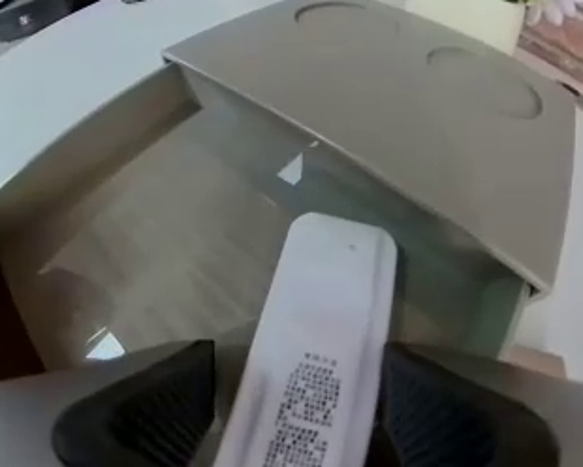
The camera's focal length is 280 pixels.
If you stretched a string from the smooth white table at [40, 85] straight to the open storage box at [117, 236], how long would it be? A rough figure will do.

0.26 m

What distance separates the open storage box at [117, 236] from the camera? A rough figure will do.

0.14 m

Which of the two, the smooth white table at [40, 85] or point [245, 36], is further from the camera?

the smooth white table at [40, 85]

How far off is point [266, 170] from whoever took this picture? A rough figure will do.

0.16 m

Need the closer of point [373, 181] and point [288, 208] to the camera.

point [373, 181]

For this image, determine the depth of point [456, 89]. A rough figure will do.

0.14 m

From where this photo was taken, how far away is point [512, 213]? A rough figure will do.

0.10 m

